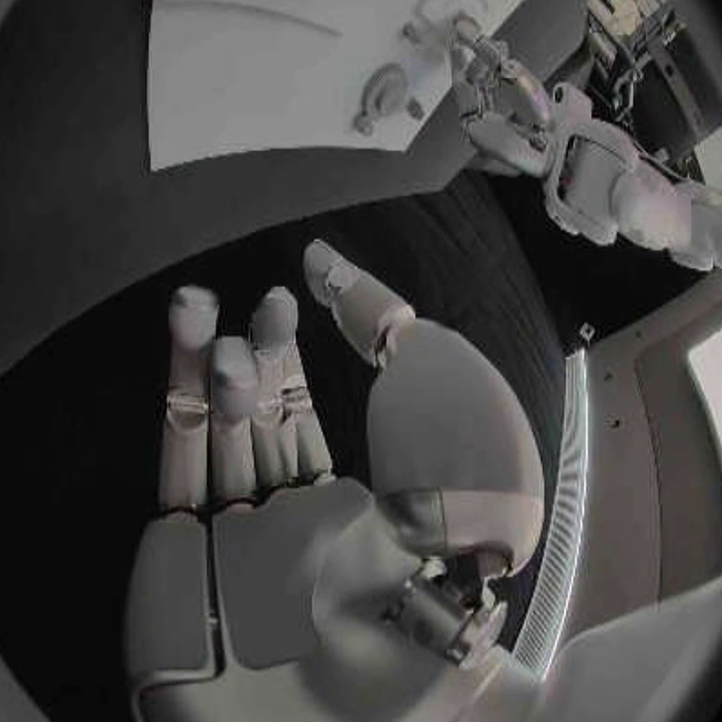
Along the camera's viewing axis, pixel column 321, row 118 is 8 inches out.
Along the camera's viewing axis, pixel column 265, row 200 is 10 inches out.
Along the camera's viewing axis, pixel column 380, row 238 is 42 inches out.
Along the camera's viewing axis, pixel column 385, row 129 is 11 inches out.
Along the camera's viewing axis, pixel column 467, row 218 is 64 inches out.
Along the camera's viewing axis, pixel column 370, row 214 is 42 inches out.
